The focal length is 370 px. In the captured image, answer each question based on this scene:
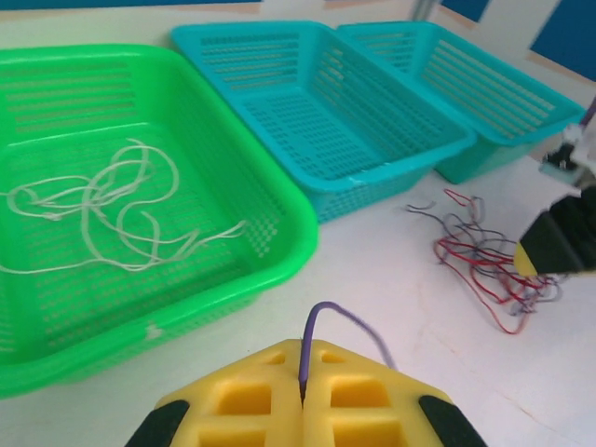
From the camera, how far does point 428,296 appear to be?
392mm

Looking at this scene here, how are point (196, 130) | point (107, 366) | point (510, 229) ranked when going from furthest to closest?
point (510, 229), point (196, 130), point (107, 366)

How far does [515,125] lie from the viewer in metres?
0.63

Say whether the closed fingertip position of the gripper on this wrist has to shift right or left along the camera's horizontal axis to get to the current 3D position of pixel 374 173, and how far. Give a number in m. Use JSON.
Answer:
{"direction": "right", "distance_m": 0.070}

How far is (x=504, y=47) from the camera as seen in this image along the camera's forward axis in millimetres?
680

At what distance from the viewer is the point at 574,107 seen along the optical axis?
56.1 cm

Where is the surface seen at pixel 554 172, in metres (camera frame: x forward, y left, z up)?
(0.351, -0.248, 0.049)

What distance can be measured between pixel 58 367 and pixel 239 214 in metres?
0.22

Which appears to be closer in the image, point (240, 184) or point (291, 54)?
point (240, 184)

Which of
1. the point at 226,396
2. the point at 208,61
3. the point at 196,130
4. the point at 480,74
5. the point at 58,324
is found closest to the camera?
the point at 226,396

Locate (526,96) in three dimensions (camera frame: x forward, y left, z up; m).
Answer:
(0.610, -0.384, 0.213)

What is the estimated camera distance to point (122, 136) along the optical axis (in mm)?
463

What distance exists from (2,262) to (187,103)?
247 millimetres

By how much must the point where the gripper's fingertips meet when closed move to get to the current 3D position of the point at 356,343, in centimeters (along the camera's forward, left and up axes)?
(24.6, -5.2, -7.7)

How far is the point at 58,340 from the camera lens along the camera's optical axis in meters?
0.28

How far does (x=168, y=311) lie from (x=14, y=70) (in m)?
0.35

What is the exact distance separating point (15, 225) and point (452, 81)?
0.72m

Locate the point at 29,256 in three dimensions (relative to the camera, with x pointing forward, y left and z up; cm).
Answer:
(32.7, 24.3, -3.0)

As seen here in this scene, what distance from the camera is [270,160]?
0.34m

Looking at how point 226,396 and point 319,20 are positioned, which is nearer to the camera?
point 226,396

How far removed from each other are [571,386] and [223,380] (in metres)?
0.41

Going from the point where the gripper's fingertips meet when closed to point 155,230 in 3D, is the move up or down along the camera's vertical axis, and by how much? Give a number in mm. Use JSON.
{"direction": "up", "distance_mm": 27}

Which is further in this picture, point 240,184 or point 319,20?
point 319,20

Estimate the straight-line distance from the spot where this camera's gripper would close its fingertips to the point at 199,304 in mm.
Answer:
152

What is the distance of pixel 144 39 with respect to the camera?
48.0 cm

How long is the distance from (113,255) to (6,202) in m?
0.12

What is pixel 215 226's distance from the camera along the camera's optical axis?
0.39 metres
